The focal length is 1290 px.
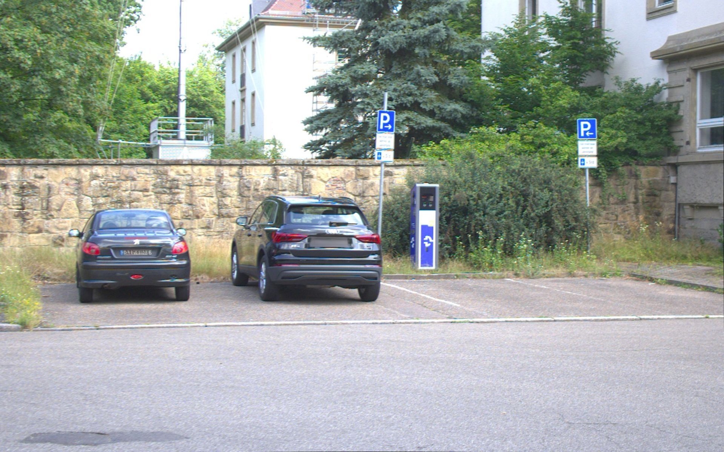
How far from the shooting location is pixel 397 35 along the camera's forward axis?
29014 millimetres

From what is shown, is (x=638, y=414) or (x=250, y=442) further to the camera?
(x=638, y=414)

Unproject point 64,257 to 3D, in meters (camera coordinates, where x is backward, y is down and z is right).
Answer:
(-22.80, 0.62, -5.21)

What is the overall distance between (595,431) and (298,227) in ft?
36.5

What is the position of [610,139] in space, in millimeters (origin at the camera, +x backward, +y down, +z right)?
(-26466, -1677, 5134)

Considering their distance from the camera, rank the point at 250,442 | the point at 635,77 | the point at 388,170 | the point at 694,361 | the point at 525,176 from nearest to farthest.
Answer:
1. the point at 250,442
2. the point at 694,361
3. the point at 525,176
4. the point at 388,170
5. the point at 635,77

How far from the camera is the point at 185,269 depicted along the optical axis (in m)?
19.0

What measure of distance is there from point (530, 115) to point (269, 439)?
2285 centimetres

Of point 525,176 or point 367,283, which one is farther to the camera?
point 525,176

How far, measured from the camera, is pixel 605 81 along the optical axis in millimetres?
32618

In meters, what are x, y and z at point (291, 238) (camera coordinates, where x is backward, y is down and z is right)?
(-19.07, 0.25, -1.00)

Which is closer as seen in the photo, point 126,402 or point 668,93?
point 126,402

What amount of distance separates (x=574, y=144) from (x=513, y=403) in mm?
19750

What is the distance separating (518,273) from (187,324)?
31.7 ft

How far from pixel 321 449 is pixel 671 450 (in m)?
2.06

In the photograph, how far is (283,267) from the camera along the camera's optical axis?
19089 mm

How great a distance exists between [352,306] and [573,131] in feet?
37.1

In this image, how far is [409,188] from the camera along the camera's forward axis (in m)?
26.3

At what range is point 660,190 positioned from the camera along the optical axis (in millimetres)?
29220

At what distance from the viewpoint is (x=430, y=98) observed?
1157 inches

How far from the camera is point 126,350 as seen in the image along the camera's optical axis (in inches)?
499

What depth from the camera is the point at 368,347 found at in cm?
1311

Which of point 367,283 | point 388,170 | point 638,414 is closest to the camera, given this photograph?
point 638,414
